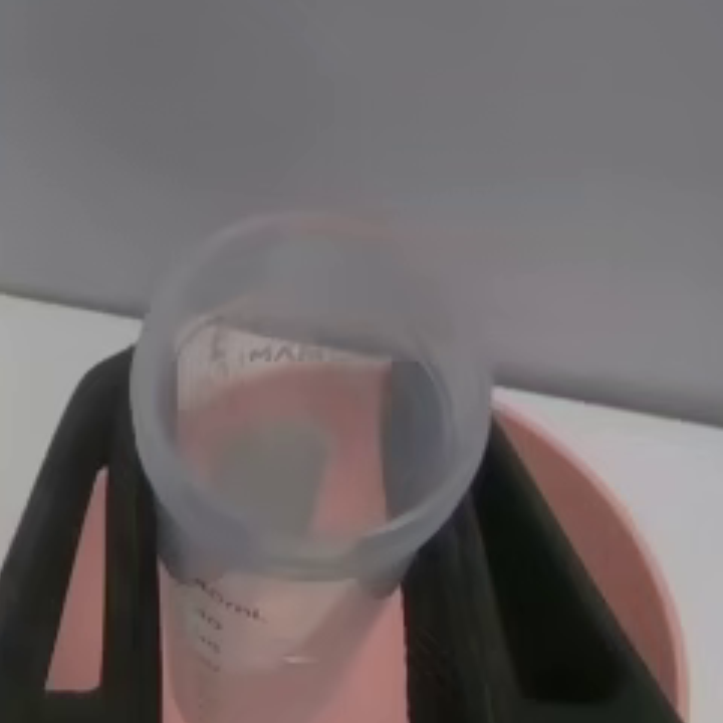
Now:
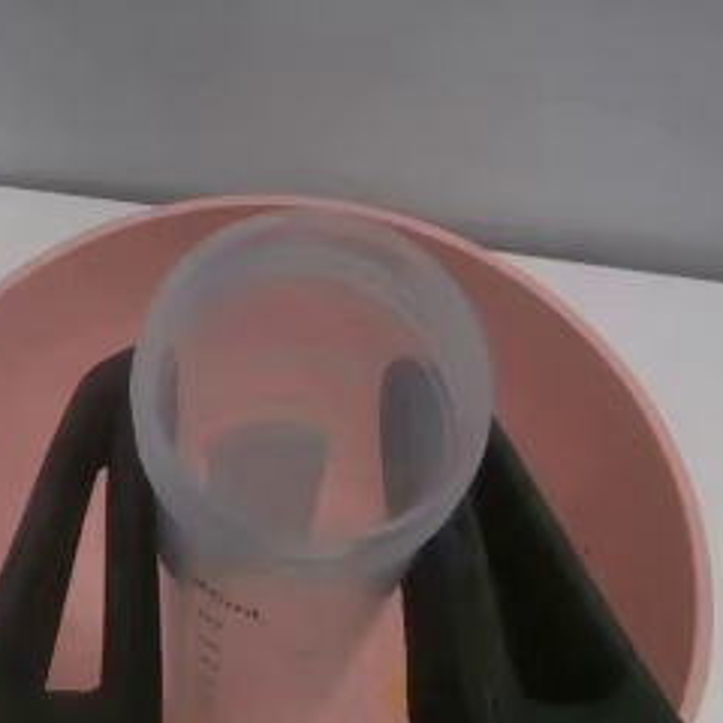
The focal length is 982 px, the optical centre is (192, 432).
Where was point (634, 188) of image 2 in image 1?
[637, 351]
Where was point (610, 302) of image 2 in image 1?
[616, 440]
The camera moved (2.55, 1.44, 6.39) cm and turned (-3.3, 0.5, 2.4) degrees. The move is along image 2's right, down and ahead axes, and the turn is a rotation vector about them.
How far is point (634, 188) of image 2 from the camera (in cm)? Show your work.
In image 1: (637, 351)
Lens distortion: small
Without the rotation = (637, 351) rotated by (3.3, -0.5, -2.4) degrees = (625, 276)
Disparity in y = 276 − 188 = 88 px
Pixels from centre = 276 − 432 = -156 px
Depth = (focal length × move down − pixels from centre × move ahead) / disparity = (982 × 1.44 − (-156) × 6.39) / 88 = (1414.08 − (-996.84)) / 88 = 2410.92 / 88 = 27.4 cm
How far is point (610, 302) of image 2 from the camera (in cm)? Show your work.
In image 1: (616, 440)
Lens distortion: small
Without the rotation = (616, 440) rotated by (3.3, -0.5, -2.4) degrees = (605, 366)
Disparity in y = 366 − 302 = 64 px
Pixels from centre = 366 − 432 = -66 px
Depth = (focal length × move down − pixels from centre × move ahead) / disparity = (982 × 1.44 − (-66) × 6.39) / 64 = (1414.08 − (-421.74)) / 64 = 1835.82 / 64 = 28.7 cm
